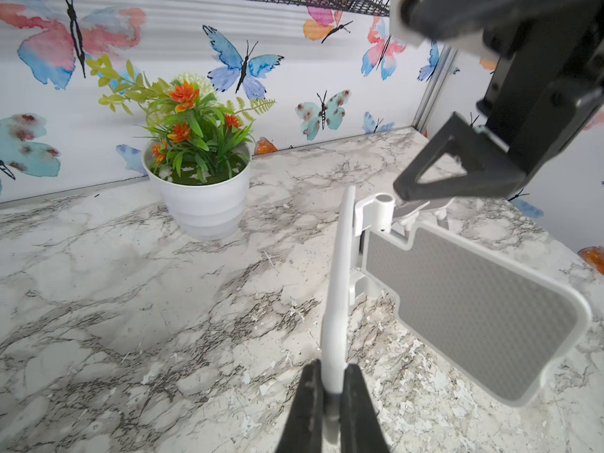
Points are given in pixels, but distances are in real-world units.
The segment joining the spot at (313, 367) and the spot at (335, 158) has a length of 55.9 centimeters.
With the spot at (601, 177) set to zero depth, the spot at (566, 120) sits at -37.0 centimeters.
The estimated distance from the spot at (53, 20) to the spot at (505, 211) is 84.8 centimeters.
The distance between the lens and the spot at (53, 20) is 33.8 centimeters.
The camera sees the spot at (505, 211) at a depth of 57.5 centimeters.
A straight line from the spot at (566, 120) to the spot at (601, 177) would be 63.1 centimeters long.
